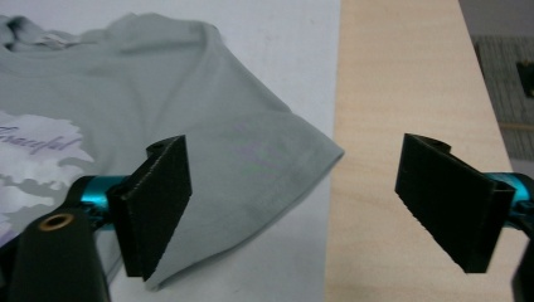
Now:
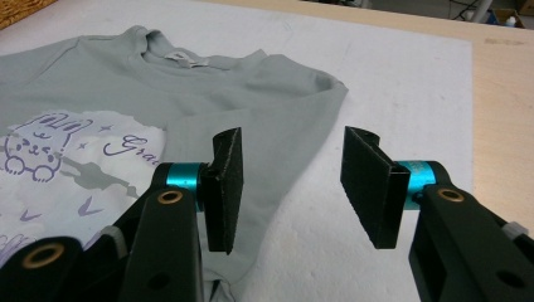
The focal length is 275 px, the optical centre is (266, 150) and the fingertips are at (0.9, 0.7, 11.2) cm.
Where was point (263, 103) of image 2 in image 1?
[139, 65]
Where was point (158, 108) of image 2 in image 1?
[31, 96]
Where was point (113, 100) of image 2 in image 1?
out of view
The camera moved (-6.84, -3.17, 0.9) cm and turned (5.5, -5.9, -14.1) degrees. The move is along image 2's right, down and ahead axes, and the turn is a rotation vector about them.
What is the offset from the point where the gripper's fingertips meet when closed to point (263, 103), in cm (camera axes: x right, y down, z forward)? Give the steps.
Match in image 1: (139, 65)
Lens distortion: small
With the camera's turn undone = (139, 65) rotated by (-5.5, 5.9, 14.1) degrees = (194, 73)
Disparity in x = 194 - 263 = -69 px
Pixels from centre = 194 - 266 = -72 px
Depth = (focal length * move right - pixels from centre * move ahead) / disparity = (275 * (-6.84) - (-72) * 0.9) / (-69) = (-1881 - (-64.8)) / (-69) = -1816.2 / (-69) = 26.3 cm
Right of the camera = (x - centre x) * depth / focal length = (263 - 266) * 26.3 / 275 = -0.3 cm
Down from the camera = (y - centre y) * depth / focal length = (103 - 150) * 26.3 / 275 = -4.5 cm
From the fingertips = (right, down, depth) - fingertips = (-0.3, -4.5, 26.3) - (0.9, 0.7, 11.2) = (-1.2, -5.2, 15.1) cm
Between the fingers? no
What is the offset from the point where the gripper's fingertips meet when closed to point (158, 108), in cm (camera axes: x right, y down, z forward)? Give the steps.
Match in image 1: (31, 96)
Lens distortion: small
With the camera's turn undone = (31, 96) rotated by (-5.5, 5.9, 14.1) degrees = (95, 79)
Disparity in x = 95 - 158 = -63 px
Pixels from centre = 95 - 266 = -171 px
Depth = (focal length * move right - pixels from centre * move ahead) / disparity = (275 * (-6.84) - (-171) * 0.9) / (-63) = (-1881 - (-153.9)) / (-63) = -1727.1 / (-63) = 27.4 cm
Right of the camera = (x - centre x) * depth / focal length = (158 - 266) * 27.4 / 275 = -10.8 cm
Down from the camera = (y - centre y) * depth / focal length = (108 - 150) * 27.4 / 275 = -4.2 cm
From the fingertips = (right, down, depth) - fingertips = (-10.8, -4.2, 27.4) - (0.9, 0.7, 11.2) = (-11.7, -4.9, 16.2) cm
Between the fingers? no
